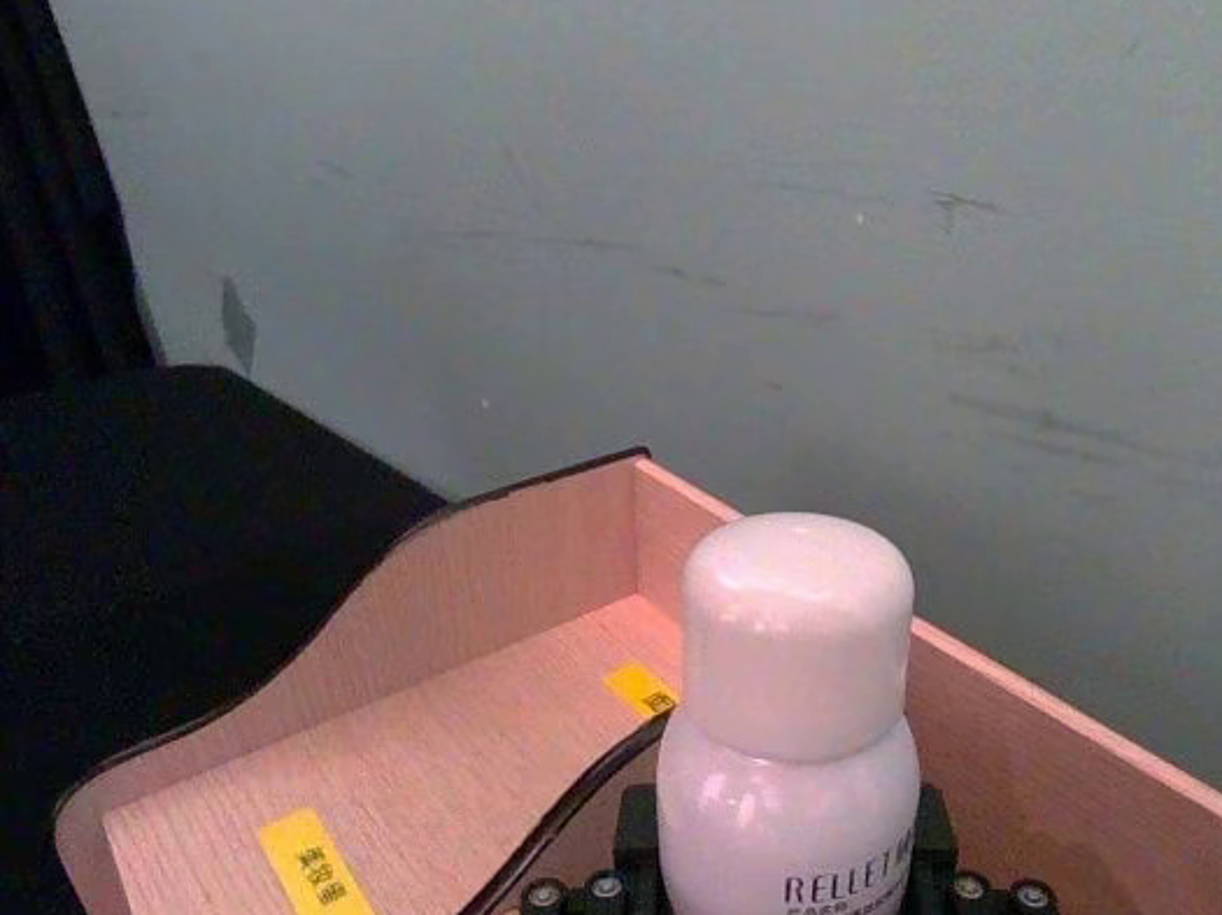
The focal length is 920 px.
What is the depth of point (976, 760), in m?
0.225
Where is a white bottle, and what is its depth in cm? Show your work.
Location: (787, 771)
Endpoints: (659, 768), (915, 759)
Apparent span = √((915 − 659)² + (768 − 759)²) = 256 px
Actual span ≈ 3.7 cm
Distance from the camera = focal length × actual span ÷ apparent span = 920 × 3.7 ÷ 256 = 13.3 cm
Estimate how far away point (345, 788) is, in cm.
24.9
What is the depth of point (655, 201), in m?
0.361
